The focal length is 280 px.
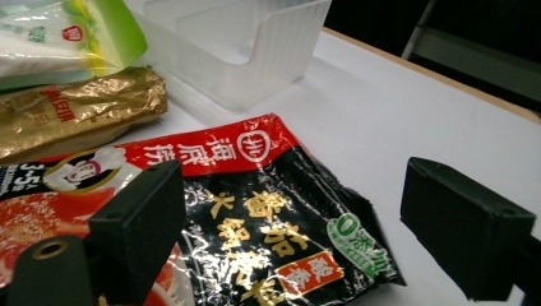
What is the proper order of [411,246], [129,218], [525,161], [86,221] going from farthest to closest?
1. [525,161]
2. [411,246]
3. [86,221]
4. [129,218]

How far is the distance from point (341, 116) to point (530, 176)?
0.185m

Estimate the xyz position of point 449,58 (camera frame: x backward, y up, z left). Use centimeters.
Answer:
(-146.6, 50.7, -95.8)

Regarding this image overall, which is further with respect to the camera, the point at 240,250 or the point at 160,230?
the point at 240,250

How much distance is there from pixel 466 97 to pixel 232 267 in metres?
0.371

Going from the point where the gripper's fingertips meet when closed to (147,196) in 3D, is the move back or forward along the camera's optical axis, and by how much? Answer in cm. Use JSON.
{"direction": "back", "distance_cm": 4.2}

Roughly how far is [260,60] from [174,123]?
0.311 ft

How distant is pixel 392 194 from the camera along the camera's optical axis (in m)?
0.223

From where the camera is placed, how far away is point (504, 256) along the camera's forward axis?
64 millimetres

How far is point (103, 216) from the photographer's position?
62 millimetres

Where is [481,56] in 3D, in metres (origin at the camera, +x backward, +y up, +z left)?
(-1.376, 0.482, -1.059)

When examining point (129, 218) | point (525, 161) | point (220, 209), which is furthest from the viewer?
point (525, 161)

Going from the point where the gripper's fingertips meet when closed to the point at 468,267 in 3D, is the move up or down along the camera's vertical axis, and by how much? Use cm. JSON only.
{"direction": "down", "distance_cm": 2.2}

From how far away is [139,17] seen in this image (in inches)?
10.82

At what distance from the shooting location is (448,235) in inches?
2.97

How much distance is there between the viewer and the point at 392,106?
0.318 meters

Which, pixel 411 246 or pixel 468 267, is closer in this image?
pixel 468 267

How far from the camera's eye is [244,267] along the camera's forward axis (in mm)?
143

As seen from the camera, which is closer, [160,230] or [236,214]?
[160,230]

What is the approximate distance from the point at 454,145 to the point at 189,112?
0.874ft

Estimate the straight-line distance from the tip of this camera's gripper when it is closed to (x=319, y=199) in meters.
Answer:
0.068

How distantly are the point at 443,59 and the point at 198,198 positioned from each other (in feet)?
5.670

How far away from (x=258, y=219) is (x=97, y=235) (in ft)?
0.366

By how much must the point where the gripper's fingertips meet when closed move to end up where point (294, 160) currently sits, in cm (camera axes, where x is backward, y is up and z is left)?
(-7.9, 0.2, -0.8)

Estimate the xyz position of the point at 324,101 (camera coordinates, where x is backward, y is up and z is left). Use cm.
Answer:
(-30.6, 5.7, -6.0)

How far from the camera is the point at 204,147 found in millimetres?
189

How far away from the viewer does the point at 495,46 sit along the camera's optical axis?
5.130 feet
